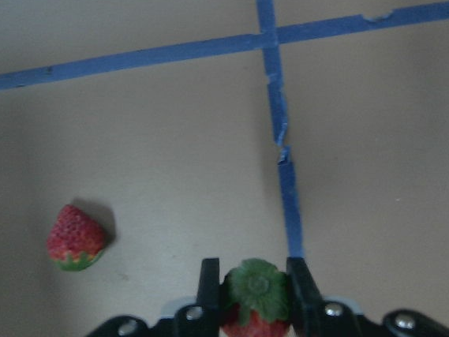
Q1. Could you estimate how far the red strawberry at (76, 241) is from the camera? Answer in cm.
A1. 20.7 centimetres or so.

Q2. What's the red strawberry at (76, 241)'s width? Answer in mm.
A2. About 32 millimetres.

